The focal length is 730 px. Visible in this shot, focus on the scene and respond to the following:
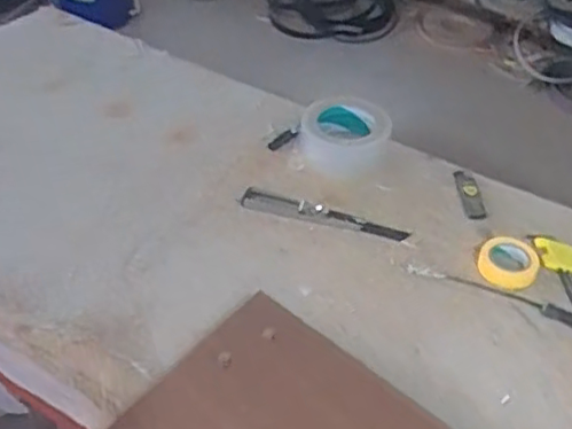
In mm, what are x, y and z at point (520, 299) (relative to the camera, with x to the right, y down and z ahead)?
(249, 91, 772)

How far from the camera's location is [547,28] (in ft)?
8.756

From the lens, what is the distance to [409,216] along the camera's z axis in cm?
87.2

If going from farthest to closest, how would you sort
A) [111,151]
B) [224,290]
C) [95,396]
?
[111,151] → [224,290] → [95,396]

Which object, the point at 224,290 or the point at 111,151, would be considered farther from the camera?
the point at 111,151

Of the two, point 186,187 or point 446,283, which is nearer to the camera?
point 446,283

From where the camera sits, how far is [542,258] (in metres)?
0.805

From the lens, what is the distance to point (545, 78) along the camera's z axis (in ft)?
8.549

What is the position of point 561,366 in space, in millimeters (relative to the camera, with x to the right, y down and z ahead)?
(271, 150, 717)

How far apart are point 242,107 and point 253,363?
0.461 metres

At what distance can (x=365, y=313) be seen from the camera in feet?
2.496

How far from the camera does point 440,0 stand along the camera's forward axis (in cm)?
277.6

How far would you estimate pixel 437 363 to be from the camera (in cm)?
70.8

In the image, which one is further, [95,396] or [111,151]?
[111,151]

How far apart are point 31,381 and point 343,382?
338mm

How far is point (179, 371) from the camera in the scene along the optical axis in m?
0.668

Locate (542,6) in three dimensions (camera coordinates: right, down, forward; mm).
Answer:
(921, -746, 2611)

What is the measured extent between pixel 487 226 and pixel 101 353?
0.455 meters

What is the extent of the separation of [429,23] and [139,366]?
2402 millimetres

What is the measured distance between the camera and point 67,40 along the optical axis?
3.619ft

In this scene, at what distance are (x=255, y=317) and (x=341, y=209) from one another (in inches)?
9.21

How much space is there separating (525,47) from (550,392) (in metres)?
2.243

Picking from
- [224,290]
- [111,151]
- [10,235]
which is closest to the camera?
[224,290]
